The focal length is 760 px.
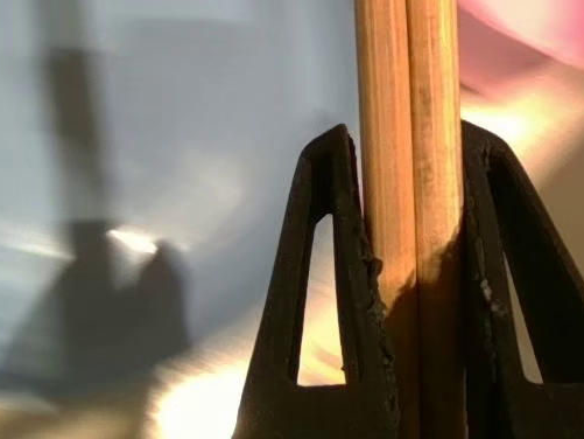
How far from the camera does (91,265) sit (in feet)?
0.780

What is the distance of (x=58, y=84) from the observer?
24.9cm

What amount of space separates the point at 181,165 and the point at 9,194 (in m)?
0.052

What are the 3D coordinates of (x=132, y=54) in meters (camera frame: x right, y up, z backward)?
(-0.053, 0.055, -0.257)

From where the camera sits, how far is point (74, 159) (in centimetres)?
24.4

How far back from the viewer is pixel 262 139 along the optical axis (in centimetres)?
25.7

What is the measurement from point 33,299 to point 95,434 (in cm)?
4.4

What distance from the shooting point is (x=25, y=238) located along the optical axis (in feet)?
0.771

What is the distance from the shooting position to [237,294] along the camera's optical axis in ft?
0.799

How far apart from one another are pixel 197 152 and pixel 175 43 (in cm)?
4.0

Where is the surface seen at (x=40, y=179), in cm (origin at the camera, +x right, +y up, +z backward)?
(-7.8, 1.3, -24.0)

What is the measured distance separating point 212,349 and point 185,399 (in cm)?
1.7

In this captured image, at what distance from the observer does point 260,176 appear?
0.833ft

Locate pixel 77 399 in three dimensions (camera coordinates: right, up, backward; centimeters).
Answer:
(-6.2, -5.3, -22.8)

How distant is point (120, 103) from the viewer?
25.2 cm

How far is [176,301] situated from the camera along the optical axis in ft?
0.787
